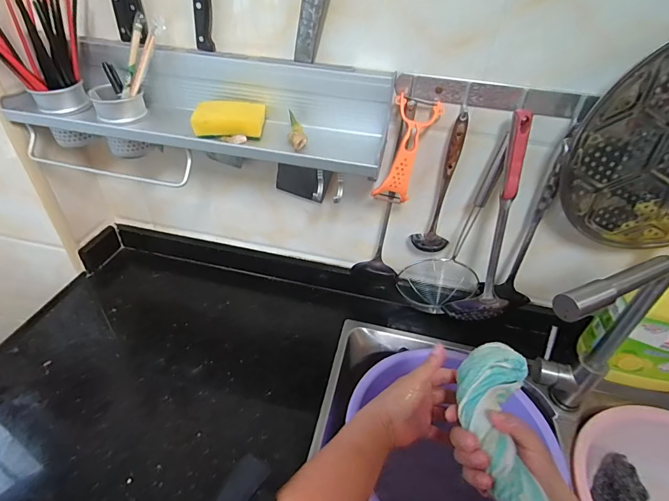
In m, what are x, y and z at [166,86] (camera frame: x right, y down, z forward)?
(-0.265, -0.259, 0.594)

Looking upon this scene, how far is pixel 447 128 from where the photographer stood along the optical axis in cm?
57.2

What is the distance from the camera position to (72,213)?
74.7 centimetres

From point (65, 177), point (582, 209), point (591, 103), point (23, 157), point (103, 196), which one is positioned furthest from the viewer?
point (103, 196)

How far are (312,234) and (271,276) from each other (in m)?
0.152

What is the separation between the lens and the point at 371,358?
743 millimetres

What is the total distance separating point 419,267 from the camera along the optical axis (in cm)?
72.8

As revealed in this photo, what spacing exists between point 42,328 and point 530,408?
849 millimetres

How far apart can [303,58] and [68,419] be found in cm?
63.9

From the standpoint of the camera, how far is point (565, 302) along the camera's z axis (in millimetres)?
376

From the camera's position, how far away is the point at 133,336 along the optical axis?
71.1 centimetres

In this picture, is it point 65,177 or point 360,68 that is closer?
point 360,68

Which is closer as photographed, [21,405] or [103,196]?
[21,405]

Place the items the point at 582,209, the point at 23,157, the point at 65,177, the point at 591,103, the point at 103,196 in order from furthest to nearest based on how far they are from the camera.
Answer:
the point at 103,196 → the point at 65,177 → the point at 23,157 → the point at 582,209 → the point at 591,103

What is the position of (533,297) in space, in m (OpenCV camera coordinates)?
(0.375, 0.089, 0.701)

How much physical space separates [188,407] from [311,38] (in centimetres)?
57.6

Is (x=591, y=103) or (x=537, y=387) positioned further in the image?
(x=537, y=387)

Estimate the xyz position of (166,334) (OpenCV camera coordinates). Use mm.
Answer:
(-313, 155, 705)

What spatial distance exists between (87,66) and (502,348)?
2.434 feet

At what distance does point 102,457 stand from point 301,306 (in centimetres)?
39.3

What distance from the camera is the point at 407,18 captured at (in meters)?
0.494

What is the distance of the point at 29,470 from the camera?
0.519m

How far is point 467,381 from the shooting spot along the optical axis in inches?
16.78
